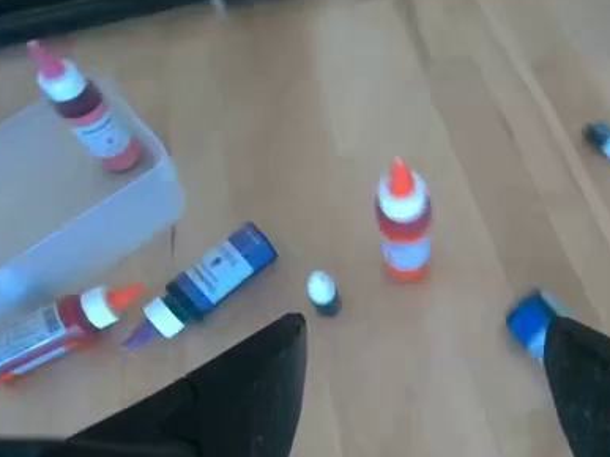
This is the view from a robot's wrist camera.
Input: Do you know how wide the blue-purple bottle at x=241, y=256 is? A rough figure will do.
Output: Side to side, the width of the blue-purple bottle at x=241, y=256 is about 3 cm.
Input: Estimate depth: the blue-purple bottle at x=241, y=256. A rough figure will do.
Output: The blue-purple bottle at x=241, y=256 appears at a camera distance of 36 cm.
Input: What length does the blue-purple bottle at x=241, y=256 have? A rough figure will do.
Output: A ruler laid along the blue-purple bottle at x=241, y=256 would read about 12 cm.
